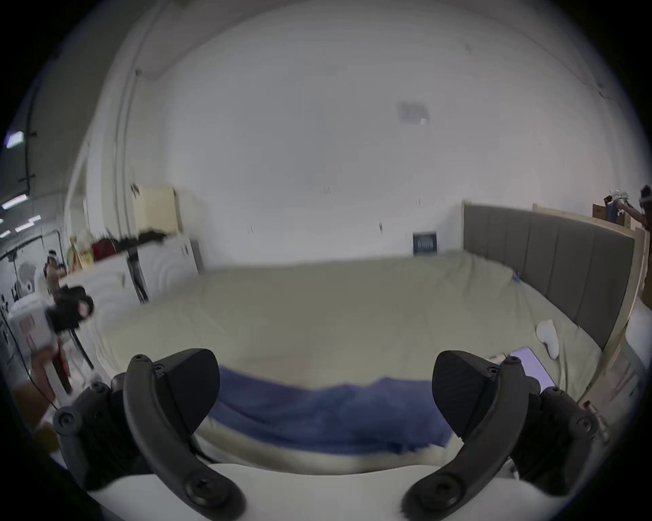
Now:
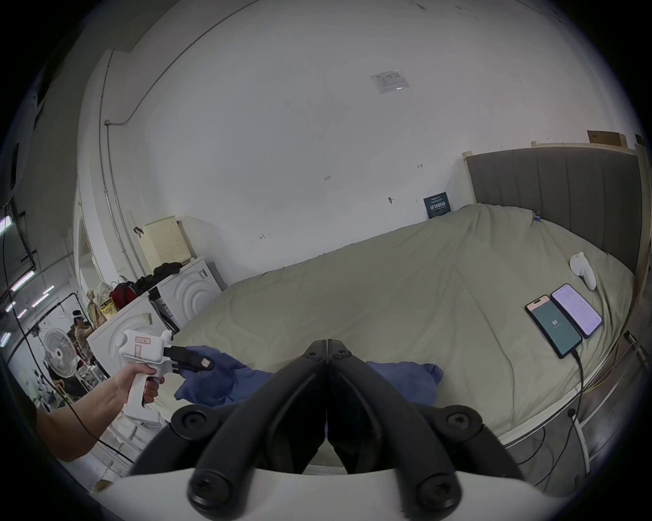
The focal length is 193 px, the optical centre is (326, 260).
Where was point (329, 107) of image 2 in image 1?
[348, 123]
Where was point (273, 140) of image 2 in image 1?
[286, 140]
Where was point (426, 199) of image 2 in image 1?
[415, 235]
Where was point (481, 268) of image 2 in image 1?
[447, 314]
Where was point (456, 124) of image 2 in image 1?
[464, 171]
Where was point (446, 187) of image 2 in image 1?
[437, 228]
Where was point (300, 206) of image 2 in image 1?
[294, 210]
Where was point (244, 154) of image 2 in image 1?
[255, 146]
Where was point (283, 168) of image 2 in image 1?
[287, 170]
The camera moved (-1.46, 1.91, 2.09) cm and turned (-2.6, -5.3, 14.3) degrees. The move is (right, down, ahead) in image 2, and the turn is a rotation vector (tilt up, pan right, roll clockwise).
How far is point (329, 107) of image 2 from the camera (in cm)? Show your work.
In image 1: (348, 123)
Lens distortion: too large to triangulate
Estimated depth ≈ 102.5 cm
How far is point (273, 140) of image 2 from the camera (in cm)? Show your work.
In image 1: (286, 140)
Lens distortion: too large to triangulate
Estimated depth ≈ 117.1 cm
